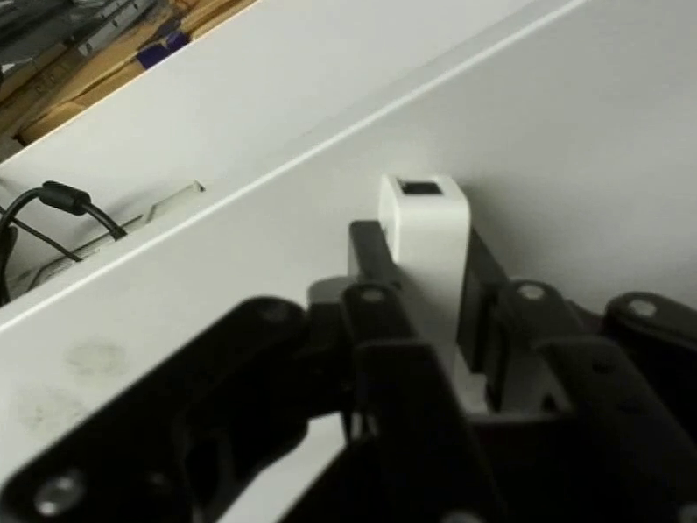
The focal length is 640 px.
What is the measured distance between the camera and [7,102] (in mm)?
580

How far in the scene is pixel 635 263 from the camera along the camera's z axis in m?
0.187

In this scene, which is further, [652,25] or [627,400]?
[652,25]

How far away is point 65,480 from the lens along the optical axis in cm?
8.4

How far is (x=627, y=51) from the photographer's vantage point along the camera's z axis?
154 millimetres

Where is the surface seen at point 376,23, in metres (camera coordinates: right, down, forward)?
(0.019, -0.168, 0.446)

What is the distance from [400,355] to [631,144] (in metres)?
0.100

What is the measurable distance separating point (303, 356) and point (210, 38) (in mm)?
383

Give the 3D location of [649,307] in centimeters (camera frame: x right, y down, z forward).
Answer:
(5.8, 0.9, 12.7)

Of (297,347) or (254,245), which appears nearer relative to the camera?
(297,347)

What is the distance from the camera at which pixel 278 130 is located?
1.572 ft

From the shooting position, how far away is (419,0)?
44.1cm

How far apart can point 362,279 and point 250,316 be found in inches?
1.26

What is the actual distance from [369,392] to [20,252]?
477mm

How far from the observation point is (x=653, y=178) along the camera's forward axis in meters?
0.173

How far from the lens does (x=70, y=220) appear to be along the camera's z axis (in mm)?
484

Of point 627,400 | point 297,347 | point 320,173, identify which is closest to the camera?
point 627,400

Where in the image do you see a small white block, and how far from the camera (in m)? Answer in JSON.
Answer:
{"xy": [430, 232], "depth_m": 0.149}
